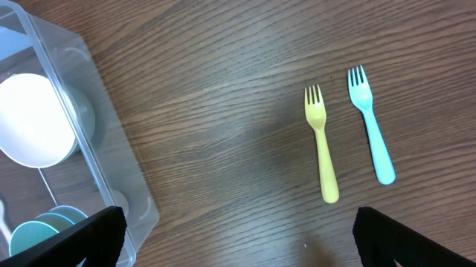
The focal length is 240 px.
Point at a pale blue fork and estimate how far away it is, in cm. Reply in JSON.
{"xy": [359, 87], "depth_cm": 29.7}
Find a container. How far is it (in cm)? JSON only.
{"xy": [43, 50], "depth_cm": 24.4}
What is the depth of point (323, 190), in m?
0.33
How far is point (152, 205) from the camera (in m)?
0.36
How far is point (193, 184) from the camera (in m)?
0.35
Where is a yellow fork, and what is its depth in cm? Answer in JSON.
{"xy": [314, 107], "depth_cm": 30.9}
